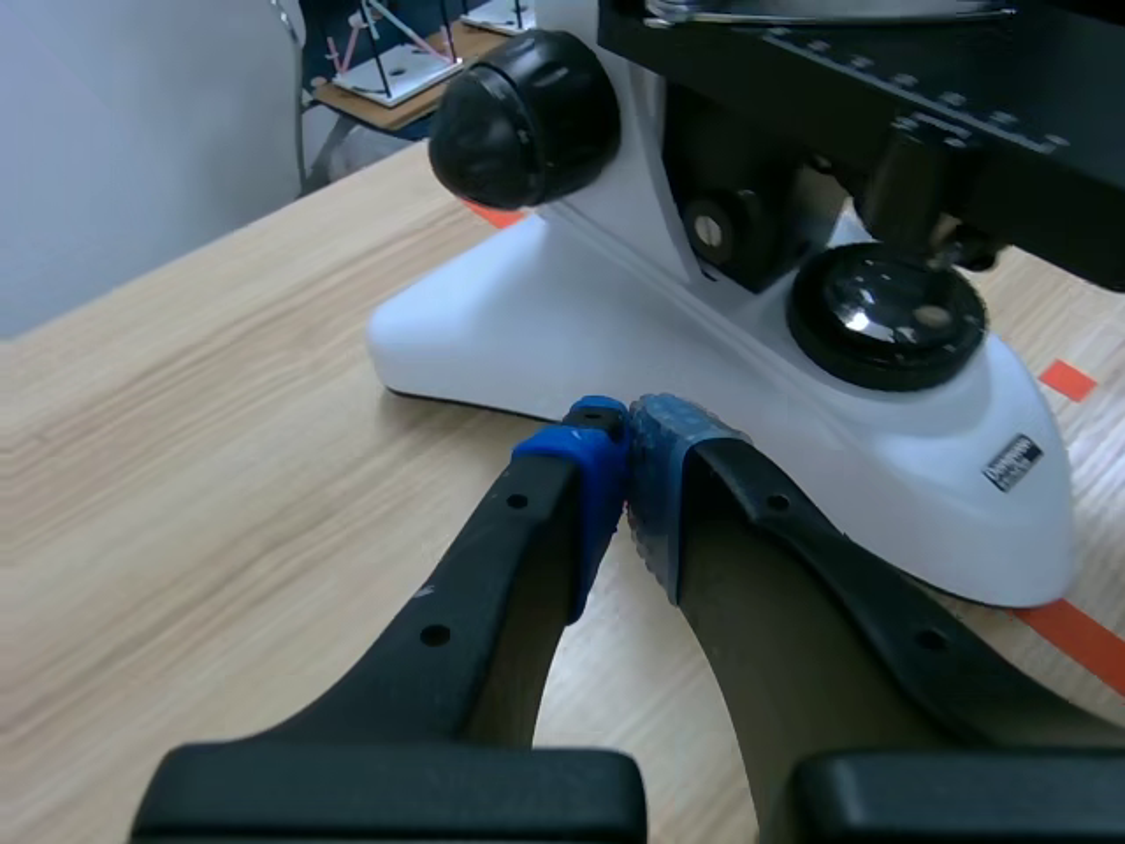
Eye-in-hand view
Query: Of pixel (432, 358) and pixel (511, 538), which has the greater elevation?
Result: Pixel (511, 538).
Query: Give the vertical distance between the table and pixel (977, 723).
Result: 192 millimeters.
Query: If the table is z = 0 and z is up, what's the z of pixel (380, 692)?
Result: 190 millimeters.
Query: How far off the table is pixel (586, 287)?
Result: 64 millimeters.
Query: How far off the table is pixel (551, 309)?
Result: 59 millimeters.
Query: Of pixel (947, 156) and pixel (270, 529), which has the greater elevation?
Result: Pixel (947, 156).
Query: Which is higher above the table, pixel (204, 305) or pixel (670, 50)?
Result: Pixel (670, 50).
